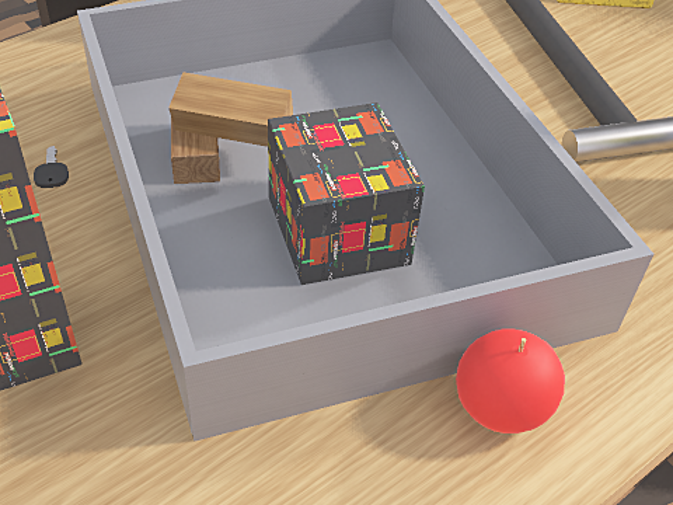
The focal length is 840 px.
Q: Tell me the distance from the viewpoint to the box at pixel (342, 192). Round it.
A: 0.56 meters
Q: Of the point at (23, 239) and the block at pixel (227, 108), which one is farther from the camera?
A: the block at pixel (227, 108)
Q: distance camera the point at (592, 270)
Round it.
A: 0.53 meters
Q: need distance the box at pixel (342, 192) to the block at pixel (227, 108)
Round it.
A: 0.15 meters
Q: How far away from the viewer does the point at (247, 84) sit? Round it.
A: 0.67 meters
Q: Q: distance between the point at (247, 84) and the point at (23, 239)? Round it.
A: 0.26 meters
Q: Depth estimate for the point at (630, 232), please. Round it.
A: 0.56 meters
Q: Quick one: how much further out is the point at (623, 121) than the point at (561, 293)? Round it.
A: 0.19 meters
